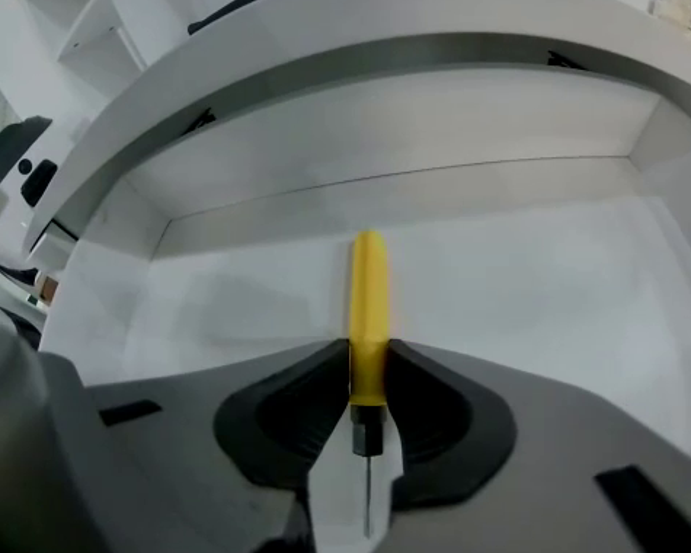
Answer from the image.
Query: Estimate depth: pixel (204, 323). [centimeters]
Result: 14.7 cm
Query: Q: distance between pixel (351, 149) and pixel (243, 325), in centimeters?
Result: 13.9 cm
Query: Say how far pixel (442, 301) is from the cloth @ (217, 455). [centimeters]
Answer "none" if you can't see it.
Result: none
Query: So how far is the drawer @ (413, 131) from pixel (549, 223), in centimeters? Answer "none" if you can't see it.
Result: 11.2 cm
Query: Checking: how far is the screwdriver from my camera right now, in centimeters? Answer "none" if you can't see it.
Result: 11.4 cm
